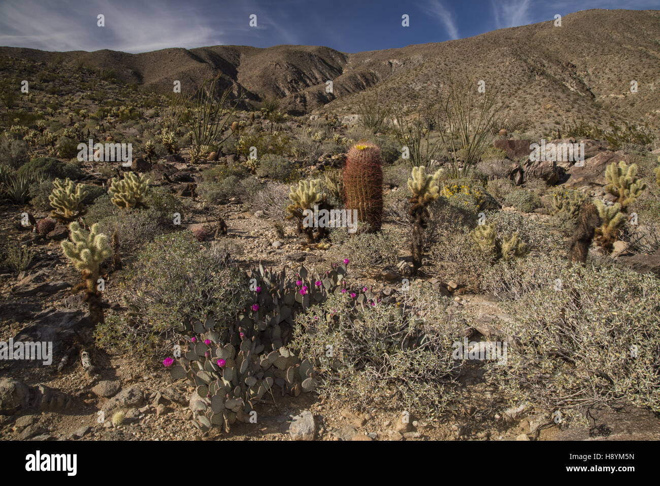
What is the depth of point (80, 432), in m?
2.62
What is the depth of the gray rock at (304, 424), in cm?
266.0
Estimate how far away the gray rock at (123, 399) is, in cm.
293.9
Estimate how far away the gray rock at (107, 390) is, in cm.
310.5
